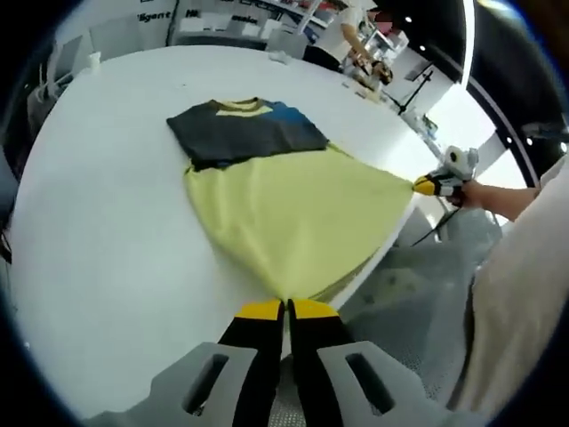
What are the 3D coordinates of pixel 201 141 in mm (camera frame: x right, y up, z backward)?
(-141, 116, -268)

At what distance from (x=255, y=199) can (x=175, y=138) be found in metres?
0.19

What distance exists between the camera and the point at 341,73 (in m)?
1.42

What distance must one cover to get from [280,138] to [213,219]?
226 millimetres

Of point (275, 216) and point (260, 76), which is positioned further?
point (260, 76)

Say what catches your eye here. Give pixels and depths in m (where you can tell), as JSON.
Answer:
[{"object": "garment", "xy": [298, 213], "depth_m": 0.251}, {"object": "white worktop", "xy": [98, 222]}]

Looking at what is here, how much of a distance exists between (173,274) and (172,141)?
0.21 m

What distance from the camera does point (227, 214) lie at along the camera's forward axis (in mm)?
220

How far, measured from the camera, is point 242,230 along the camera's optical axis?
0.21 m

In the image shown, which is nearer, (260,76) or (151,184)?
(151,184)

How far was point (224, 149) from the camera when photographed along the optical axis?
280mm

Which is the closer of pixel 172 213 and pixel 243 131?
pixel 172 213

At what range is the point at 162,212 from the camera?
0.20 metres

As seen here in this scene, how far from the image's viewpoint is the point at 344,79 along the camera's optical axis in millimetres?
1253

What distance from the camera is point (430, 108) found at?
348.7cm

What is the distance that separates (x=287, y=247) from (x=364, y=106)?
106.5cm

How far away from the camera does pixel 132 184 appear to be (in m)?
0.19

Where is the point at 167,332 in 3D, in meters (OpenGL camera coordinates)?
(-0.126, -0.124, -0.137)
